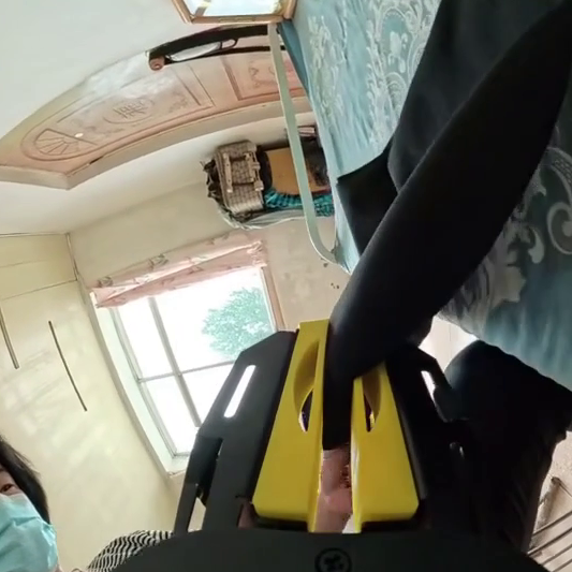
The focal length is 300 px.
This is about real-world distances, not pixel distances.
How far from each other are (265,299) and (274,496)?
3.22m

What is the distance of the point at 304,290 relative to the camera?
3.09 meters

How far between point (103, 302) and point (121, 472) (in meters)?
2.02

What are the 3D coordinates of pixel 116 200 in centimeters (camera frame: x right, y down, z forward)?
(-165.2, -86.0, 269.6)

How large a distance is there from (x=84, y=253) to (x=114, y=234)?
48.3cm

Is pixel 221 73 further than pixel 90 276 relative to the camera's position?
No

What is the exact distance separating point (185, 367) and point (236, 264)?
1.55 m

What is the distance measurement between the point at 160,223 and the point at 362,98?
2962 mm

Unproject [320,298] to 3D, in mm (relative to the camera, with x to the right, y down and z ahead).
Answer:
(351, 129, 3100)

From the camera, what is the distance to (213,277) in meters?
3.06

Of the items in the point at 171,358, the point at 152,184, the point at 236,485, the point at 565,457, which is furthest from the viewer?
the point at 171,358

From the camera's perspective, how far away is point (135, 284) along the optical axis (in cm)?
318.5

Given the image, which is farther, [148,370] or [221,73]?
[148,370]

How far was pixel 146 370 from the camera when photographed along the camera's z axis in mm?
3667

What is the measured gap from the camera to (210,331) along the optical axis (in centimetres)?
345.2

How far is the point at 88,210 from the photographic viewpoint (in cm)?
265.9

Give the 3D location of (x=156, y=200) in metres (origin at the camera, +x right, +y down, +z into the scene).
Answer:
(-1.349, -0.901, 2.980)

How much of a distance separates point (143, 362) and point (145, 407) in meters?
0.66

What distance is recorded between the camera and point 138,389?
3.69m

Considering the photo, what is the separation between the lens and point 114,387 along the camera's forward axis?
11.171 ft

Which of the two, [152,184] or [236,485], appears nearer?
[236,485]

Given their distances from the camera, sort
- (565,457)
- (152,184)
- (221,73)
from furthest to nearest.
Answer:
(152,184), (221,73), (565,457)

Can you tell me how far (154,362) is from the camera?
3.64 metres
